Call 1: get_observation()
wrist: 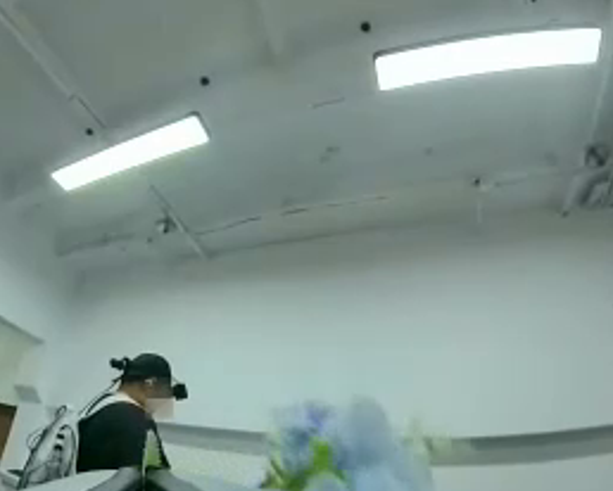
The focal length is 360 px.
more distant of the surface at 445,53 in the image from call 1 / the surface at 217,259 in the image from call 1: The surface at 217,259 in the image from call 1.
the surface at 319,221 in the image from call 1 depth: 10 ft.
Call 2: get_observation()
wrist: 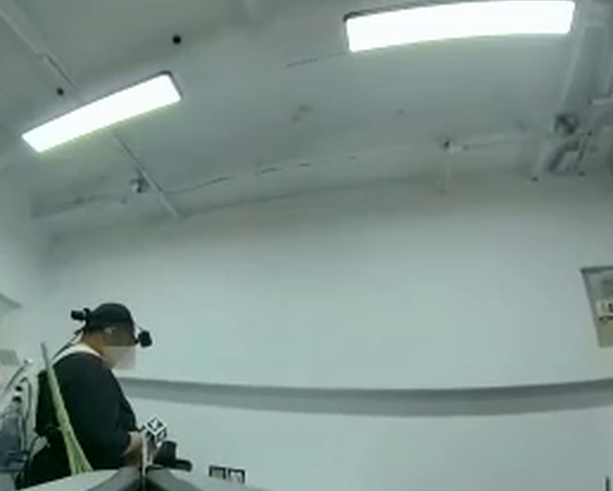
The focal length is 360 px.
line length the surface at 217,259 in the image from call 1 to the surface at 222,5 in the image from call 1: 7 ft.
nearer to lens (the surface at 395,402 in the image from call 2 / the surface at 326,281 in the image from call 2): The surface at 395,402 in the image from call 2.
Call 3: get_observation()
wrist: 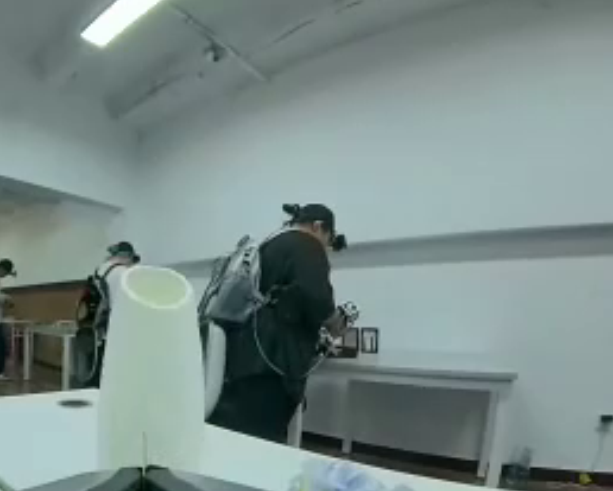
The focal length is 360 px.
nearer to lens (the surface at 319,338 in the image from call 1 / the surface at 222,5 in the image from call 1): The surface at 222,5 in the image from call 1.
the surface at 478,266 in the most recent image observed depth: 8 ft.
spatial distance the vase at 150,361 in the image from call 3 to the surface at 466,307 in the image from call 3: 8 ft.
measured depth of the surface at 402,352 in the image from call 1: 8 ft.
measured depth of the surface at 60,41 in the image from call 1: 6 ft.
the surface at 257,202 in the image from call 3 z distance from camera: 10 ft.
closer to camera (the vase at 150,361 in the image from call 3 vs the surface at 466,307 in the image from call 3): The vase at 150,361 in the image from call 3.
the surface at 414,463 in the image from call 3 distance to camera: 8 ft.
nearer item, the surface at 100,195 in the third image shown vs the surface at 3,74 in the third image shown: The surface at 3,74 in the third image shown.
